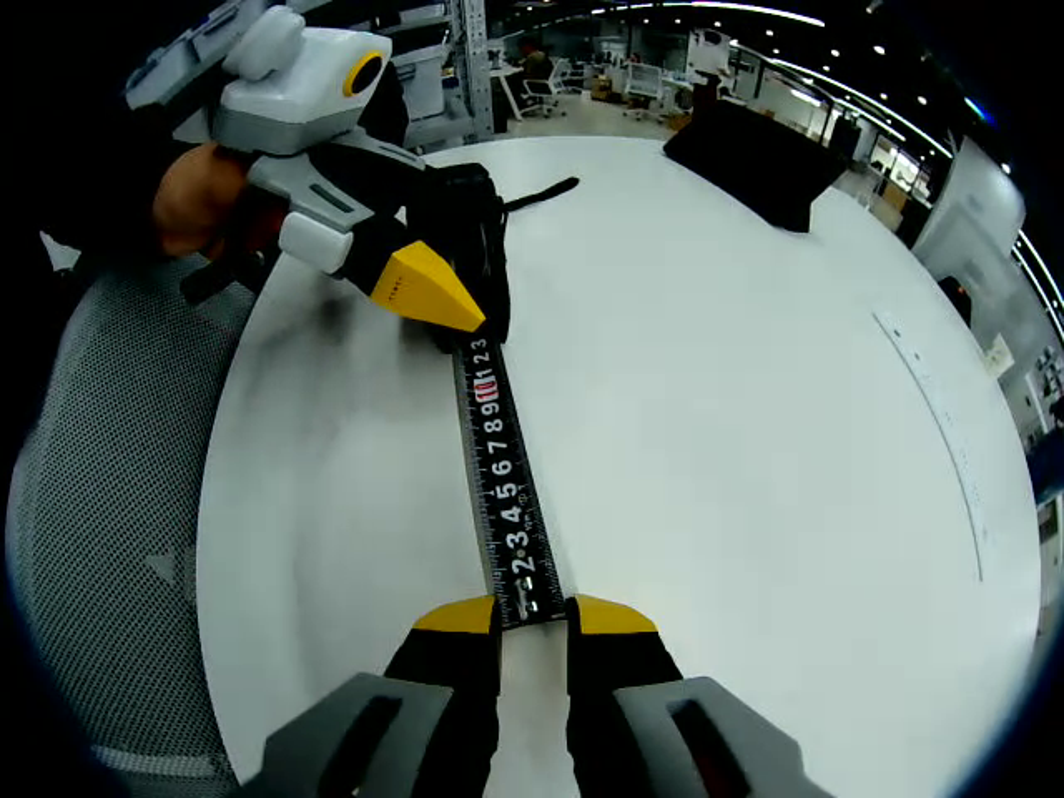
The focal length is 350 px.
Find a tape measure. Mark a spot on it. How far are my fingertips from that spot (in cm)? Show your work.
Where the fingertips would meet: at (546, 581), depth ≈ 12.5 cm
Tape measure: at (516, 544), depth ≈ 11.4 cm
Ahead = object depth - fingertip depth = 11.4 - 12.5 = -1.1 cm
Right of the fingertips ≈ -1.1 cm
Down from the fingertips ≈ -2.0 cm
Straight-line distance = sqrt(ahead^2 + right^2 + down^2) = sqrt((-1.1)^2 + (-1.1)^2 + (-2.0)^2) = 2.5 cm
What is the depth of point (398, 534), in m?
0.140
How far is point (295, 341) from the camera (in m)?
0.208
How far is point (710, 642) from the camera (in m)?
0.113
